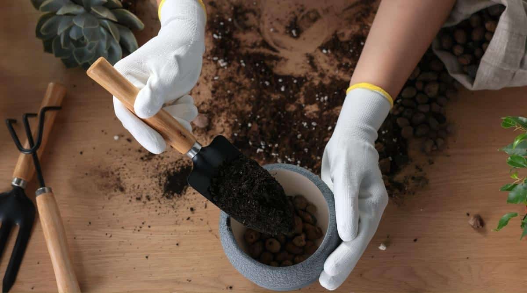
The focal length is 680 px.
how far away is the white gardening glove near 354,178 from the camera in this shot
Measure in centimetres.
69.8
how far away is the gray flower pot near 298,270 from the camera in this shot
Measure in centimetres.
63.7
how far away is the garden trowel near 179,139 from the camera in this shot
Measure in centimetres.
62.8
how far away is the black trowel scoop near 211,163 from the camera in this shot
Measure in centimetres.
64.9
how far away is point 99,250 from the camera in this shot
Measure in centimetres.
77.2
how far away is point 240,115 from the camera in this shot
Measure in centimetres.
80.3
